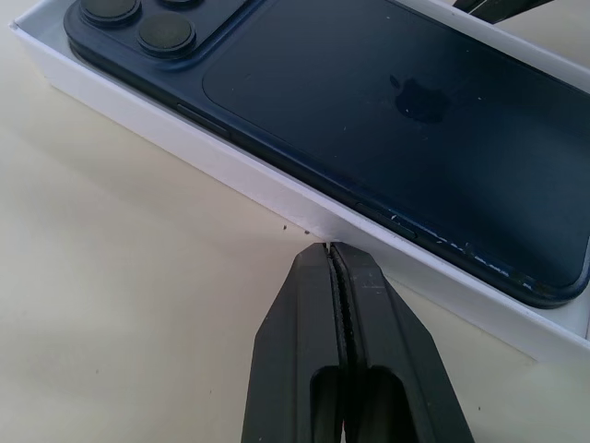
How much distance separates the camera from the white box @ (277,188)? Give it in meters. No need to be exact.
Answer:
It's about 0.09 meters away.
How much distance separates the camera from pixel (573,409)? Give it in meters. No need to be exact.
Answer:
It's about 0.09 meters away.
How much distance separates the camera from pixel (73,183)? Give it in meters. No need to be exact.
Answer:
It's about 0.10 meters away.
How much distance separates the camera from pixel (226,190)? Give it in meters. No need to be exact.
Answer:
It's about 0.11 meters away.
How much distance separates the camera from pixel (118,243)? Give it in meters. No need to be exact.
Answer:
It's about 0.10 meters away.
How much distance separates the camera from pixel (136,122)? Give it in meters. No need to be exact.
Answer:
It's about 0.10 meters away.
